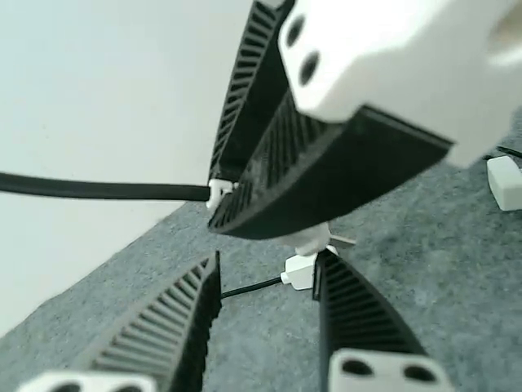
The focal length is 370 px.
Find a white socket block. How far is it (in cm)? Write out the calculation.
Pixel: (504, 175)
Opposite edges: (503, 157), (507, 210)
Apparent size = √((507 − 503)² + (210 − 157)²) = 53 px
Physical size ≈ 5.0 cm
Distance = focal length × physical size / apparent size = 370 × 5.0 / 53 = 34.9 cm
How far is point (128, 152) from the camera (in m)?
0.496
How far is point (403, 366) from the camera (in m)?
0.073
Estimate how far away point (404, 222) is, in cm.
36.7
